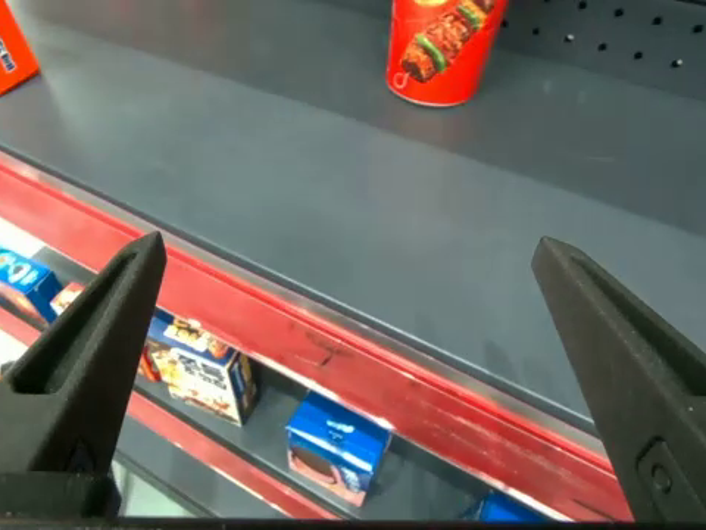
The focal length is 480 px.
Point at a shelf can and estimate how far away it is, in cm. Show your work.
Pixel: (446, 44)
Edge pixels: (389, 53), (487, 53)
Span in pixels = 487 - 389 = 98 px
True span ≈ 6.8 cm
Depth = focal length * true span / span in pixels = 480 * 6.8 / 98 = 33.3 cm
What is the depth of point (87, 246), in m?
0.32
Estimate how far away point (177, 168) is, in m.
0.32
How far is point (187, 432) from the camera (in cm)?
60.1
